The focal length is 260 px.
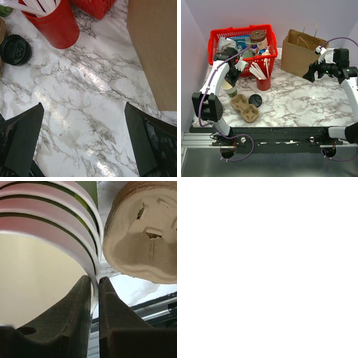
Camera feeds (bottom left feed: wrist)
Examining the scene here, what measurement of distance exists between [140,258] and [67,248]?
15.2 centimetres

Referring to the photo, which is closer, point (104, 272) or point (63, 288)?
point (63, 288)

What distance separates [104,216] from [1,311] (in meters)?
0.170

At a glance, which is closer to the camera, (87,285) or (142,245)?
(87,285)

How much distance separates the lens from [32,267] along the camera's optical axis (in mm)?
190

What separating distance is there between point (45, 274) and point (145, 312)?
0.909 feet

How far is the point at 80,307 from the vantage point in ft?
0.321

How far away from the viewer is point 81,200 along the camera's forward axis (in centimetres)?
16.3

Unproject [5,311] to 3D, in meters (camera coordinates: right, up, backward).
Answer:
(-0.055, -0.027, -0.180)

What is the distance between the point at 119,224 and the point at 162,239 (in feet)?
0.249

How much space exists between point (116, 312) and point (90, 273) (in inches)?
1.98

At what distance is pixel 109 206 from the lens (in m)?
0.292

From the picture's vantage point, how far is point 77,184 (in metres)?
0.163

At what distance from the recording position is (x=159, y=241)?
0.915 ft

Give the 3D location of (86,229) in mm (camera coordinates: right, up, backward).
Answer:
(-1, 23, -151)

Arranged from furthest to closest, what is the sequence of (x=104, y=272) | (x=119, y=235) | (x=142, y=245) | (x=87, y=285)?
(x=104, y=272)
(x=142, y=245)
(x=119, y=235)
(x=87, y=285)

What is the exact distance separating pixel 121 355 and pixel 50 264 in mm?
159

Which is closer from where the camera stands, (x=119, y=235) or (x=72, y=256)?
(x=72, y=256)

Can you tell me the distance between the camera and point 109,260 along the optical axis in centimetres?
26.1

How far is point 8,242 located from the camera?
180 millimetres

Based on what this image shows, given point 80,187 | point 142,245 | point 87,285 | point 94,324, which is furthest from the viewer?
point 142,245

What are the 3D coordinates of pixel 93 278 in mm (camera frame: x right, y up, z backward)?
(3, -4, -140)

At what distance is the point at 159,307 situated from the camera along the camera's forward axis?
0.416 metres
